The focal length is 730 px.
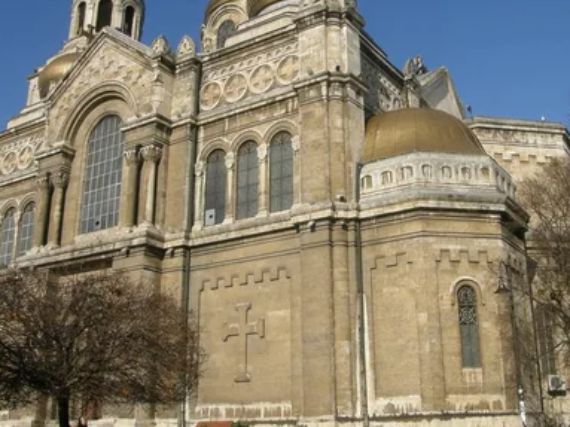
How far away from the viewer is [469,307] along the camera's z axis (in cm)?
2298

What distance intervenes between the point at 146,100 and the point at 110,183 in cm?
390

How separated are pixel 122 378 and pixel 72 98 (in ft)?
69.0

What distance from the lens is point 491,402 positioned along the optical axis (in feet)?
72.3

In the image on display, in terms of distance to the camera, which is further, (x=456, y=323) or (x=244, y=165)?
(x=244, y=165)

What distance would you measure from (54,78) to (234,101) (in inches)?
717

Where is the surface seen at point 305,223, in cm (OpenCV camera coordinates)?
(70, 34, 2454)

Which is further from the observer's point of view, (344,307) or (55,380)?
(344,307)

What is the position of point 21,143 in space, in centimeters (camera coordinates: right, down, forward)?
(-1338, -358, 3786)

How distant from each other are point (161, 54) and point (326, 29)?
7538mm

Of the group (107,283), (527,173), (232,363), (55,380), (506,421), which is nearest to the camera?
(55,380)

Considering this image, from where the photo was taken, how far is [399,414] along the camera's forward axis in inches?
870

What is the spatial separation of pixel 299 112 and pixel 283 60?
8.88ft

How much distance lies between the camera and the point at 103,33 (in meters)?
32.9

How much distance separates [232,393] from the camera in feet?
84.1

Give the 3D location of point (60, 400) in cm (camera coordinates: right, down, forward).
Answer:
(-439, 366, 1480)

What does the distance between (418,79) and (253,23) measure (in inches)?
313

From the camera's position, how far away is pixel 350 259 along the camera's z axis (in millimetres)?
24118

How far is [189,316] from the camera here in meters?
26.6

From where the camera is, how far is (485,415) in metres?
21.8

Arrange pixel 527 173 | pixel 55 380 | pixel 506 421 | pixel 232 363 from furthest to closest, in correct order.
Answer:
pixel 527 173
pixel 232 363
pixel 506 421
pixel 55 380

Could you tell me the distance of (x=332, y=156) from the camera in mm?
24980

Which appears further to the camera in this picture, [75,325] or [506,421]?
[506,421]
